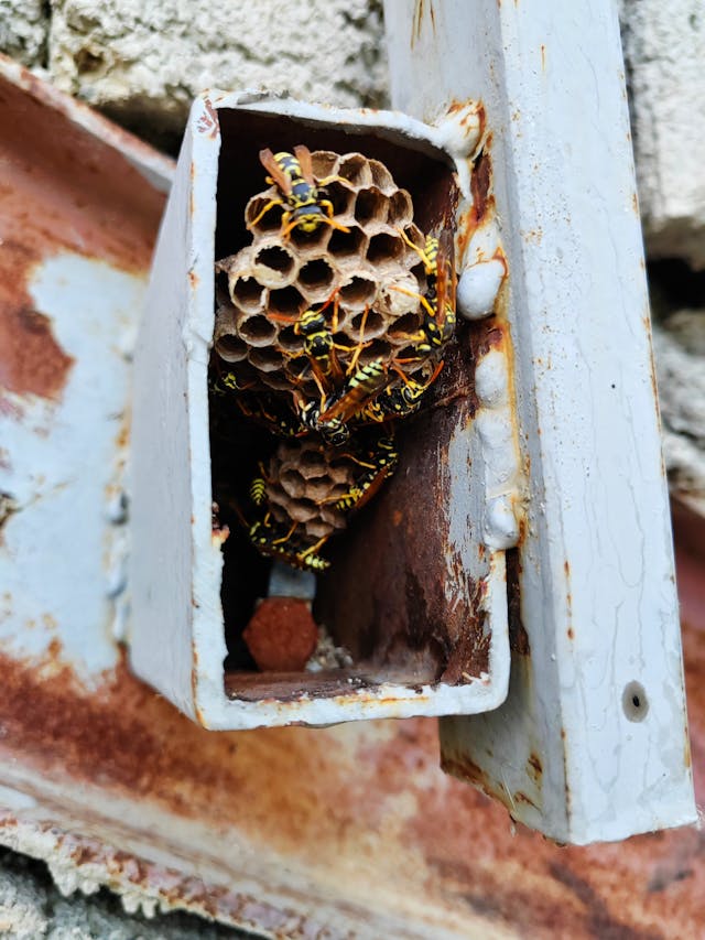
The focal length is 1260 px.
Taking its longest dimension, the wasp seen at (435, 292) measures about 1.6 cm.
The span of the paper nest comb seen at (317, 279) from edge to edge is 3.0 cm.
